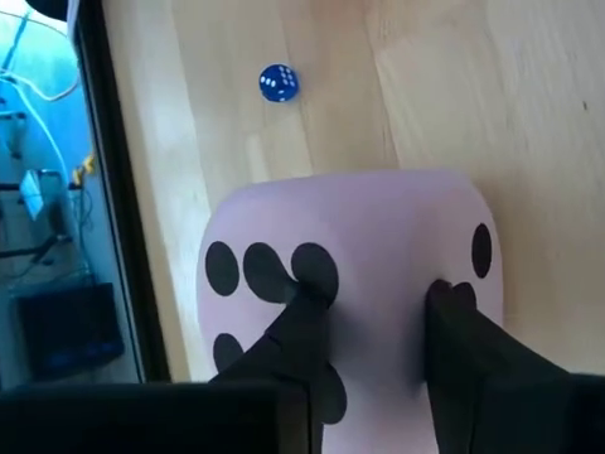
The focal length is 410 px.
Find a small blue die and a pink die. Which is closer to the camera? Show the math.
Small blue die: pixel (277, 76), depth ≈ 19.1 cm
Pink die: pixel (390, 227), depth ≈ 9.6 cm
Depths: 9.6 < 19.1
Closer to the camera: pink die
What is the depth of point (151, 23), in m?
0.254
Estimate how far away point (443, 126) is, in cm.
15.2
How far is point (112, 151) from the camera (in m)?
0.302
